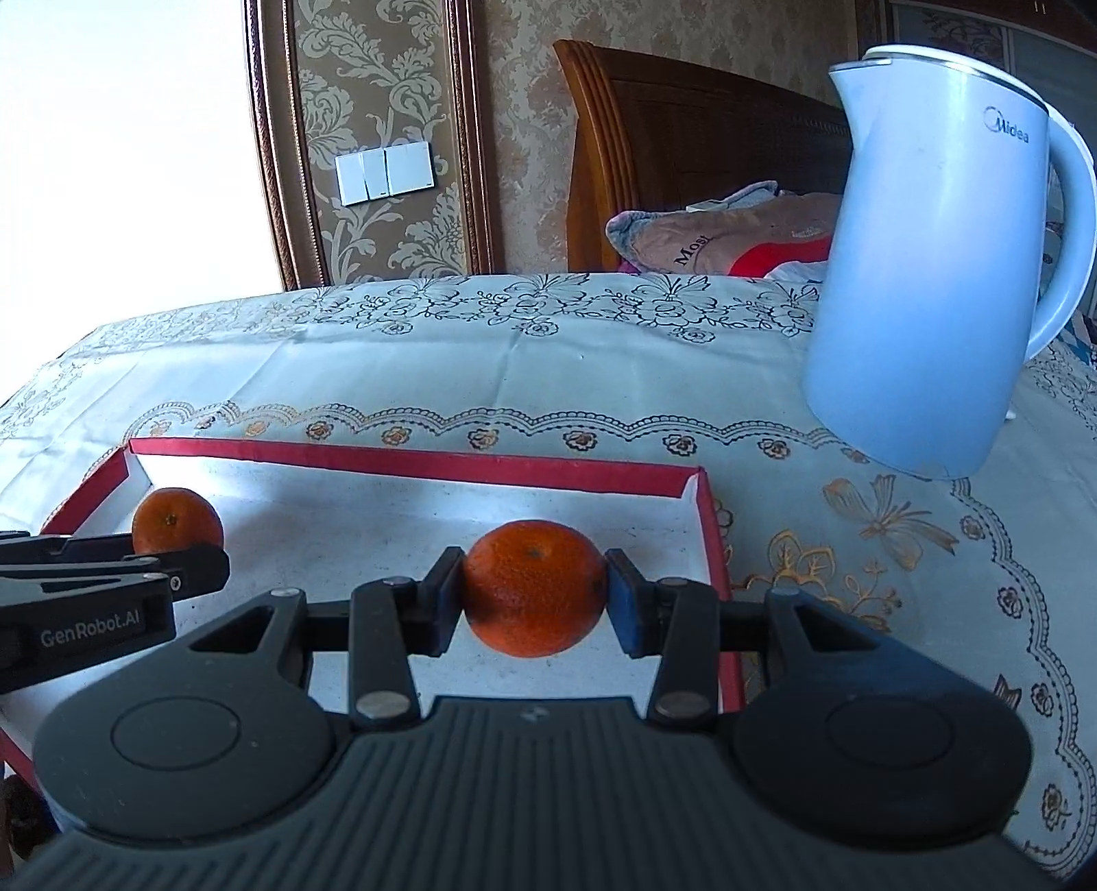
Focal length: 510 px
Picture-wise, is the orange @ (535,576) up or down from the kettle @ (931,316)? down
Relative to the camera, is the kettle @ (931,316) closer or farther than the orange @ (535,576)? farther
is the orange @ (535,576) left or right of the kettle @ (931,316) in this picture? left
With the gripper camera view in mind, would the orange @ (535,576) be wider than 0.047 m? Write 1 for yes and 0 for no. 0
